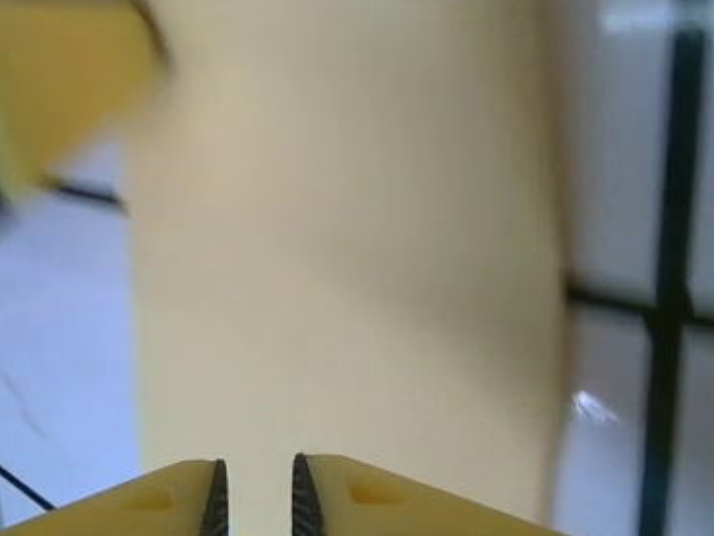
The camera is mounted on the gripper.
<question>What planar move lines the claw up with the paper at (343, 186), no forward motion?</question>
<answer>Right by 1.3 cm; up by 2.3 cm.</answer>
<question>fingertips to the paper at (343, 186), forward component along the gripper's axis only?</question>
<answer>4.0 cm.</answer>
